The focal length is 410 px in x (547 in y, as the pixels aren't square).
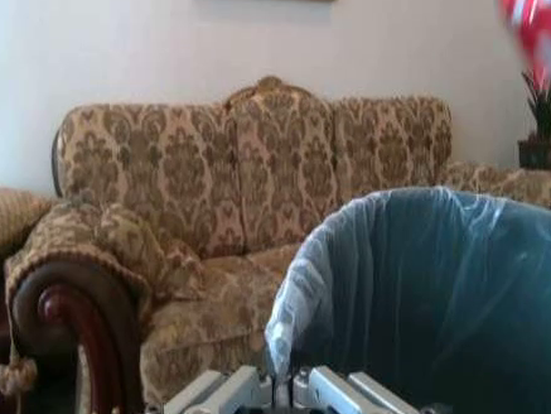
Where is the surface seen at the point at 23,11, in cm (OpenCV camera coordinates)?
(-110.5, -63.9, 174.9)

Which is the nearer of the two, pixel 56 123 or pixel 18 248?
pixel 18 248

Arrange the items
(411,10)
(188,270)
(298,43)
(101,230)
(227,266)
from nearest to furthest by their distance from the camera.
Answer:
1. (101,230)
2. (188,270)
3. (227,266)
4. (298,43)
5. (411,10)

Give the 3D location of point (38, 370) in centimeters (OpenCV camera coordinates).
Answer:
(-66.6, 34.3, 110.0)

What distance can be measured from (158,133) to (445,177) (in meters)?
1.545

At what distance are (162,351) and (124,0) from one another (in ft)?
4.351

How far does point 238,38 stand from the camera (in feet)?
7.070

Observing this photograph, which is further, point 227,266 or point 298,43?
point 298,43

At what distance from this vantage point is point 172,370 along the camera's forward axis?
1189 millimetres

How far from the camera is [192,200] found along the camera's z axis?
1782 mm

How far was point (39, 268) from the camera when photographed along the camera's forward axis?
3.492ft

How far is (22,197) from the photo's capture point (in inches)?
60.97

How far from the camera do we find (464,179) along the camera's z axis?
218.2cm

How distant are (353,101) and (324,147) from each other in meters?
0.274

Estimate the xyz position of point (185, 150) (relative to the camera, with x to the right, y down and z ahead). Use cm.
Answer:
(-39.6, -18.5, 178.5)

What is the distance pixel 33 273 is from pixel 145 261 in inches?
13.65

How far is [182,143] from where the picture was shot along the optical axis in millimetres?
1779

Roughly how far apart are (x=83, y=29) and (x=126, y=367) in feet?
4.127

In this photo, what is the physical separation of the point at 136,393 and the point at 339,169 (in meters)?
1.313

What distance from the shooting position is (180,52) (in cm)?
204.3

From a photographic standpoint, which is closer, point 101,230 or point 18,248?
point 101,230

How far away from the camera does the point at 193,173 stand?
179.3 centimetres

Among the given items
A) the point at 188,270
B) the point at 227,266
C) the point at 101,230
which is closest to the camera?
the point at 101,230
